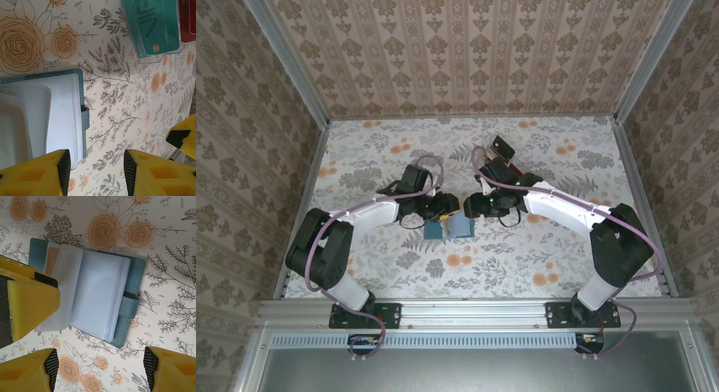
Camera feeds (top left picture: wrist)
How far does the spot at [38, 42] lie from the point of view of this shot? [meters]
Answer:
It's roughly 0.126 meters from the lens.
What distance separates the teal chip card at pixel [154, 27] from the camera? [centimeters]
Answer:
It's about 19.7 centimeters away.
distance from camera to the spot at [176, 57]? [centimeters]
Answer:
Roughly 37.1 centimeters from the viewpoint.
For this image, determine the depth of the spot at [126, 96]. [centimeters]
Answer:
24.3 centimeters, roughly.
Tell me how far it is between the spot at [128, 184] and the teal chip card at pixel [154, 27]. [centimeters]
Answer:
I'd say 18.3 centimeters.
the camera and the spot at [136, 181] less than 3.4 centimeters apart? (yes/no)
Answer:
no
